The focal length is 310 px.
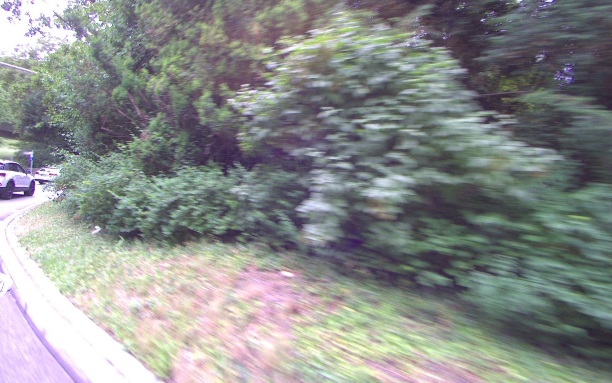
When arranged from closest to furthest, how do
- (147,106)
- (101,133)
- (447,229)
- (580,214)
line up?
(580,214) → (447,229) → (147,106) → (101,133)

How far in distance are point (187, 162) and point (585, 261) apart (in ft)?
15.8

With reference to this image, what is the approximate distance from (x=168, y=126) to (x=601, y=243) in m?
5.53

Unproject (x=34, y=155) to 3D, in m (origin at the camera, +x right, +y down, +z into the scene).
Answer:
(-38.43, -5.97, 44.35)

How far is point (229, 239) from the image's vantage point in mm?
4549

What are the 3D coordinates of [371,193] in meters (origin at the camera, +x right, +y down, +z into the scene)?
(0.50, -0.05, 2.43)

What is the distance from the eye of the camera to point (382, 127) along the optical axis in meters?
2.60

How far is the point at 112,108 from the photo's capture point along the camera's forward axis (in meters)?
5.64

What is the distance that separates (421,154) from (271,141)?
1.64 m

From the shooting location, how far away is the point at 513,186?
260cm

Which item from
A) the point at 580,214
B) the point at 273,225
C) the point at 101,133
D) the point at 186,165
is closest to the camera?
the point at 580,214

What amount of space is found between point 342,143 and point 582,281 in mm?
1912

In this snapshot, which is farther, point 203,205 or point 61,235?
point 61,235

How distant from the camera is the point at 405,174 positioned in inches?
99.9

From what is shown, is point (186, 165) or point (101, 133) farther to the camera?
point (101, 133)

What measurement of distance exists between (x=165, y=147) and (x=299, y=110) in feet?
8.67

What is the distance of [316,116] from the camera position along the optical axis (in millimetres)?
3633

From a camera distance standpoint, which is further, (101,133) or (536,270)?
(101,133)

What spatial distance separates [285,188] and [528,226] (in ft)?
7.54

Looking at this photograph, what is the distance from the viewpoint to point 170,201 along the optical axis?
4.12 meters

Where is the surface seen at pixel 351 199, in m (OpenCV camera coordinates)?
(0.39, 0.00, 2.78)

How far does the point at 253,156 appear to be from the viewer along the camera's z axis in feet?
12.0

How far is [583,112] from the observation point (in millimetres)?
2134
